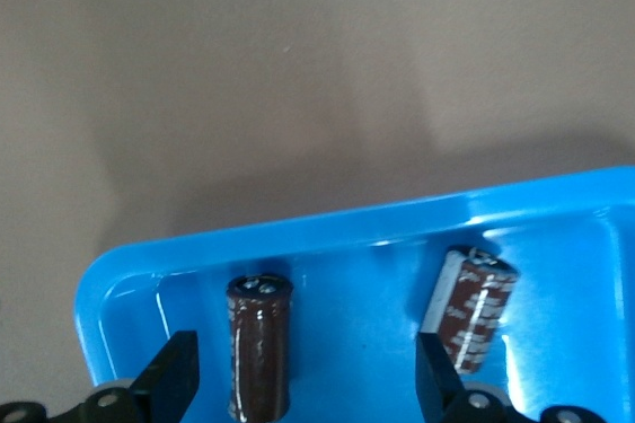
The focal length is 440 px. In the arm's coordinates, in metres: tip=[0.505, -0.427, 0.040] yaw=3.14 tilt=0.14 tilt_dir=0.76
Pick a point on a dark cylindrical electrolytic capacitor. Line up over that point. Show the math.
Dark cylindrical electrolytic capacitor: pixel (258, 299)
Going straight down, the gripper lands at: (321, 310)
Gap right in the picture ~ -0.022 m
Gap up in the picture ~ 0.017 m
Picture right, in the arm's axes = (cos(yaw), sin(yaw)) = (cos(3.14), sin(3.14)) = (-1.000, 0.002)
Picture up, in the arm's axes = (-sin(yaw), cos(yaw)) = (-0.002, -1.000)
Move = gap right * picture right + gap up * picture up = -0.022 * (-1.000, 0.002) + 0.017 * (-0.002, -1.000) = (0.022, -0.017) m
Target = tip + move = (0.505, -0.427) + (0.022, -0.017) = (0.527, -0.444) m
Length of the move = sqrt(0.022**2 + (-0.017)**2) = 0.028 m
Already lined up (within 0.02 m)? 0.028 >= 0.02, so no
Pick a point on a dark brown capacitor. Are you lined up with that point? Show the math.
Dark brown capacitor: pixel (474, 284)
Going straight down, the gripper lands at: (321, 310)
Gap right in the picture ~ 0.064 m
Gap up in the picture ~ 0.025 m
Picture right, in the arm's axes = (cos(yaw), sin(yaw)) = (cos(3.14), sin(3.14)) = (-1.000, 0.002)
Picture up, in the arm's axes = (-sin(yaw), cos(yaw)) = (-0.002, -1.000)
Move = gap right * picture right + gap up * picture up = 0.064 * (-1.000, 0.002) + 0.025 * (-0.002, -1.000) = (-0.064, -0.025) m
Target = tip + move = (0.505, -0.427) + (-0.064, -0.025) = (0.441, -0.452) m
Length of the move = sqrt((-0.064)**2 + (-0.025)**2) = 0.069 m
Lined up (within 0.02 m)? 0.069 >= 0.02, so no
